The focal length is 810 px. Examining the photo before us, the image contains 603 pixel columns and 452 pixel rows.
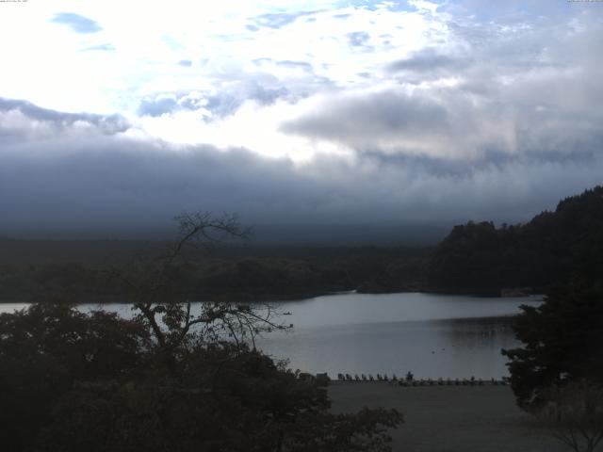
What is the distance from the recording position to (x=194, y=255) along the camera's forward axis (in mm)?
10766

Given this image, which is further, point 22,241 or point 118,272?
point 22,241

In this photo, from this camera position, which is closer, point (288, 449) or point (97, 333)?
point (288, 449)

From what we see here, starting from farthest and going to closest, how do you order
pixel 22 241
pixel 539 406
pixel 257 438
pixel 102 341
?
pixel 22 241
pixel 539 406
pixel 102 341
pixel 257 438

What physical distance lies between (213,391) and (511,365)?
13.1 meters

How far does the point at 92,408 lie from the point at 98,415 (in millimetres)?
98

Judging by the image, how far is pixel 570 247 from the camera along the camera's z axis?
73.6m

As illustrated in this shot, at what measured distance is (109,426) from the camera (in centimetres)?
799

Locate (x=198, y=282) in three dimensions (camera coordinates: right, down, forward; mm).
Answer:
(-2004, 1089, 15758)

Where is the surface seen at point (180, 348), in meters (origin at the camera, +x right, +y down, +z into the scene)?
(-1.54, 1.56, 10.29)

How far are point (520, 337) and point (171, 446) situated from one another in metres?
14.7

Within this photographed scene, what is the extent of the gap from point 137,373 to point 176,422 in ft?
11.2

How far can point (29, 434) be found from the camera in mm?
9664

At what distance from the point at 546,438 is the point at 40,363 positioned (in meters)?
12.2

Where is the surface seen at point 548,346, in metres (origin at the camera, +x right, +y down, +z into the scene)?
(5.91, 2.87, 19.38)

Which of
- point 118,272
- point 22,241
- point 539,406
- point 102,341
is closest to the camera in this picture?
point 118,272

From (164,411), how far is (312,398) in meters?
4.69

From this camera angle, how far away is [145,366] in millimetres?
11109

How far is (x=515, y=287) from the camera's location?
76750 millimetres

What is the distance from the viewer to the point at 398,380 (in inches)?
1224

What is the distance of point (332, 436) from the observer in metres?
9.09

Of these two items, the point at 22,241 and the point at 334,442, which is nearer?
the point at 334,442

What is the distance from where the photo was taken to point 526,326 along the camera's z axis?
20.5 meters
